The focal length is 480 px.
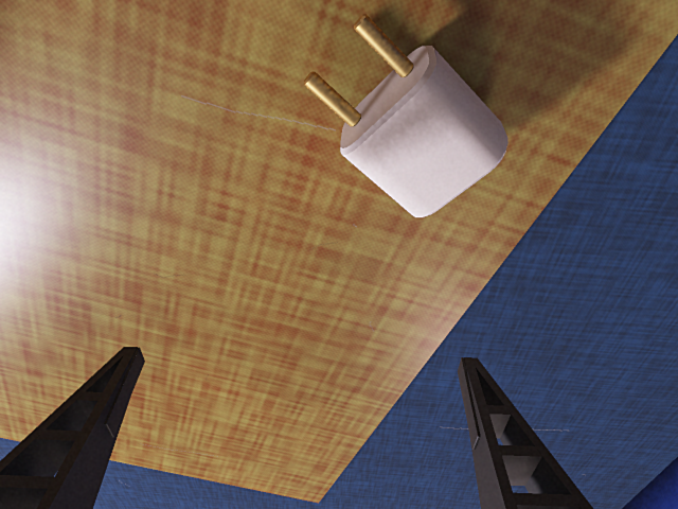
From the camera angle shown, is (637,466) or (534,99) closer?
(534,99)

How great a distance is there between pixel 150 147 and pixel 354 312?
0.330 feet

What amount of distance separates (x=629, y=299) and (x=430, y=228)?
0.09 meters

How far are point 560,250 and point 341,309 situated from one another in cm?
8.7

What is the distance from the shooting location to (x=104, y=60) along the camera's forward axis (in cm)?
13.9

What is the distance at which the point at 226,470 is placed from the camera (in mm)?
307

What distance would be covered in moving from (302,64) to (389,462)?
9.38 inches

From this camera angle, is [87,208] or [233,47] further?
[87,208]

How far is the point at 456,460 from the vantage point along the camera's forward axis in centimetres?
28.2

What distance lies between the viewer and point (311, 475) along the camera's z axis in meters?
0.30

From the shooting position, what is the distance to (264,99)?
0.14m

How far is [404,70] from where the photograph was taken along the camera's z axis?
121 millimetres

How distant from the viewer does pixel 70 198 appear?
6.81 inches

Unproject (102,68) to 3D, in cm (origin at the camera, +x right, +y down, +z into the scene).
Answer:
(-6.9, -5.4, 14.1)

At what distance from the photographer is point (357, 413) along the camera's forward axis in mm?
253

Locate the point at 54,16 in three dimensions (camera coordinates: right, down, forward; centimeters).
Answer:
(-7.8, -6.5, 13.2)

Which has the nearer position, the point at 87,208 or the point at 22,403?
the point at 87,208
